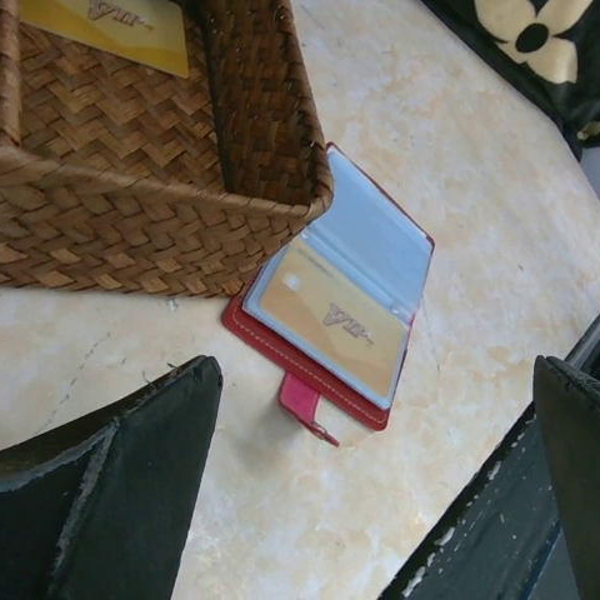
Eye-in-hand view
To be level with the gold credit card near (313,300), the gripper must still advance 100 mm.
The off-center distance of the yellow card near (133,28) from the gripper centerline is 128 mm to the left.
Aligning the TCP with the gold credit card near (313,300) requires a shift to the left.
The yellow card near (133,28) lies ahead of the gripper tips, along the gripper axis, by 210 mm.
